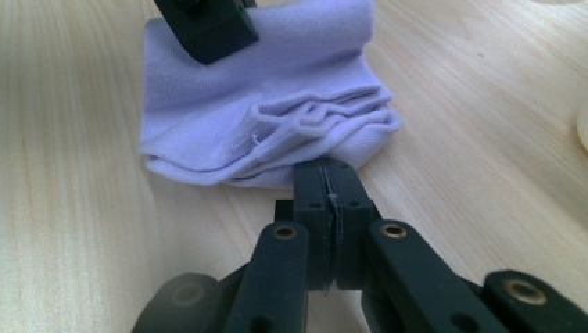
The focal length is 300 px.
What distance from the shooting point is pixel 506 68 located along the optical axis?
0.152 m

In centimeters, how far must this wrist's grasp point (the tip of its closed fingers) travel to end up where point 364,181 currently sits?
2.0

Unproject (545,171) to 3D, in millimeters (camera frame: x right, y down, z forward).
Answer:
(101, 2, 120)

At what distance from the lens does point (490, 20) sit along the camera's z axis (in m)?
0.174

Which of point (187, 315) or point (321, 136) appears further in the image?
point (321, 136)

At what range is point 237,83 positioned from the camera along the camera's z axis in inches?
4.33

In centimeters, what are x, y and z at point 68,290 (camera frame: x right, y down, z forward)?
(-7.4, 4.1, 9.9)

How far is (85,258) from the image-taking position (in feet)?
0.343

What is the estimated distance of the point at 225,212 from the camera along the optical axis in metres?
0.113

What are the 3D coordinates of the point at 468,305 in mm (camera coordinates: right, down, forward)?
(26, 21, 45)

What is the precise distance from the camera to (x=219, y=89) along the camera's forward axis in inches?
4.31

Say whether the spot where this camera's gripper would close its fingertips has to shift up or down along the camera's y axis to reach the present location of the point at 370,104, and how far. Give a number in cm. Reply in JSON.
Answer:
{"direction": "up", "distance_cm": 2.8}

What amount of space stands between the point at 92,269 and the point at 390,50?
166 millimetres

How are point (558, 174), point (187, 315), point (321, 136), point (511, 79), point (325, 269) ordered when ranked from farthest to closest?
point (511, 79) → point (558, 174) → point (321, 136) → point (325, 269) → point (187, 315)

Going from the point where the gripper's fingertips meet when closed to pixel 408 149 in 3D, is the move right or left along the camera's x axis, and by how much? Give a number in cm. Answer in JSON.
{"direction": "right", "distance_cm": 4.0}

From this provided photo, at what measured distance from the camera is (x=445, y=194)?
0.378 feet

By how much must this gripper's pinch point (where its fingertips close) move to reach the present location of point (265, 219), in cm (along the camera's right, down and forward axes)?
(-1.9, 1.3, -0.1)

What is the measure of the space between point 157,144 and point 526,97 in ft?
0.533

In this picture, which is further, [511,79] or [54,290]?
[511,79]

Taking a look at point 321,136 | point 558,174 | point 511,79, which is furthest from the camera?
point 511,79

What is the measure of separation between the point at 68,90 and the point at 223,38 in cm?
10.5

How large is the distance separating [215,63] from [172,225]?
6.0cm

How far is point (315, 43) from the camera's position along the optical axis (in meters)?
0.108

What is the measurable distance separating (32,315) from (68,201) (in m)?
0.040

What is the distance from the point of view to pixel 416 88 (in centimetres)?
14.6

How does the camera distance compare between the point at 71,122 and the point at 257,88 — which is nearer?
the point at 257,88

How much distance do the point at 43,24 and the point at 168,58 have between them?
0.139m
